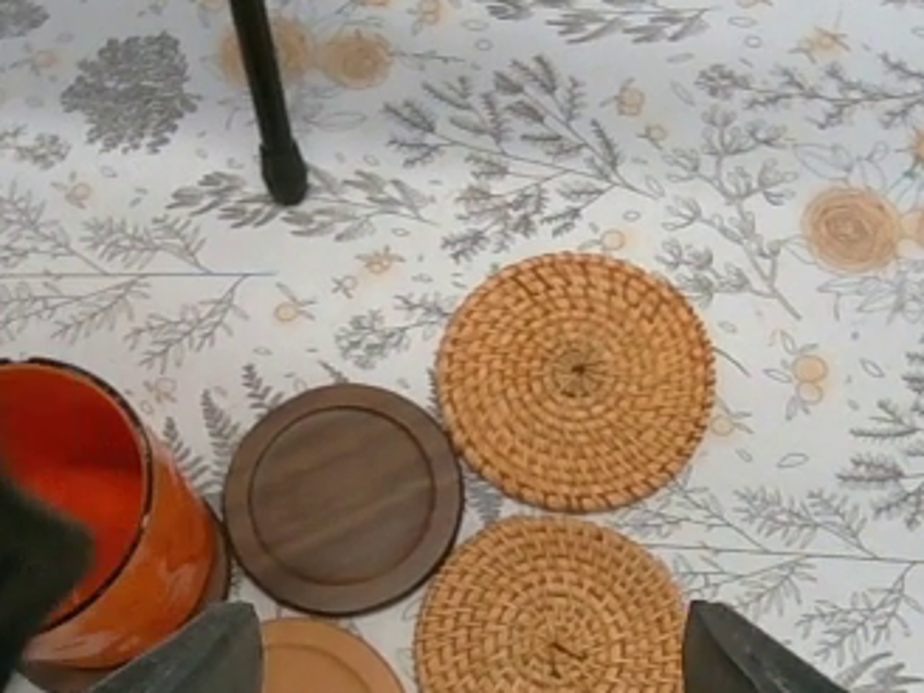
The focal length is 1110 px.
When the orange cup is dragged toward the photo's centre, which side of it trails, right or left?
a: right
b: left

b

Would a gripper entering from the right border of the photo reach the orange cup sooner than one entering from the left border?
a: no
b: yes

a

